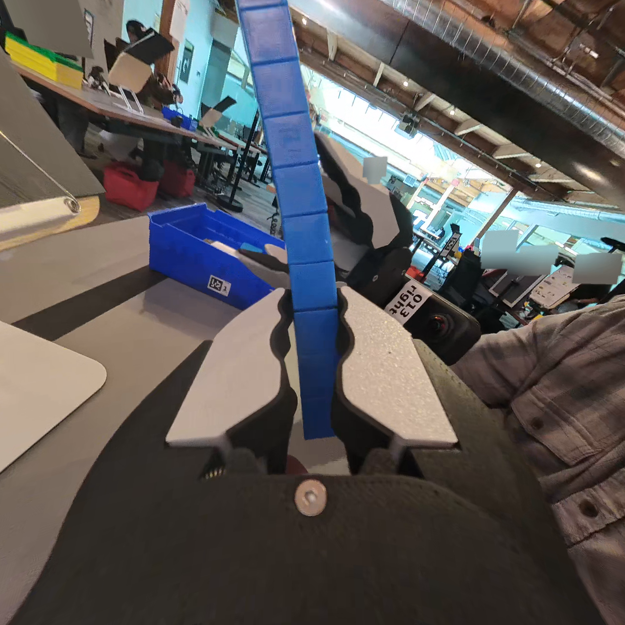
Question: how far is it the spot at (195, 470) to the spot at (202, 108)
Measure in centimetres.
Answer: 528

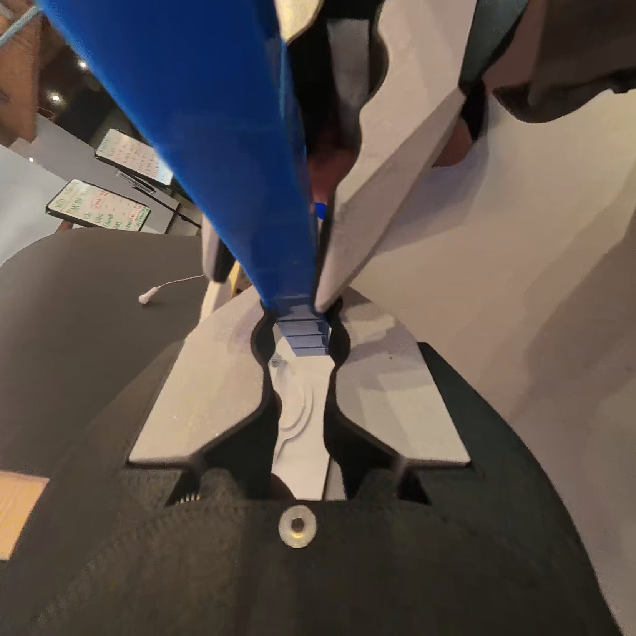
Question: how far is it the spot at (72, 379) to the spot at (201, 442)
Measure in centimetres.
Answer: 33

